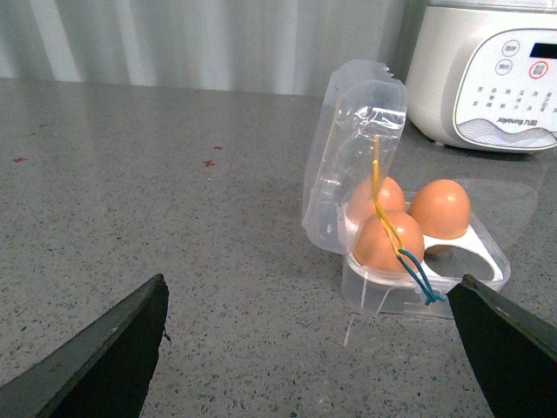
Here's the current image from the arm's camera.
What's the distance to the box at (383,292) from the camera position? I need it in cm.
Roughly 20.9 centimeters from the viewpoint.
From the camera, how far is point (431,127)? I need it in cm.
That's 47.6 centimeters.
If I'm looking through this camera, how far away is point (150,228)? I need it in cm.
The camera is 28.8 centimeters from point (150,228).
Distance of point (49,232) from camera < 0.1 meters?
no
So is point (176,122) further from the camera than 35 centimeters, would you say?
yes
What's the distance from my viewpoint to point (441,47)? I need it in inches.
17.1 inches.
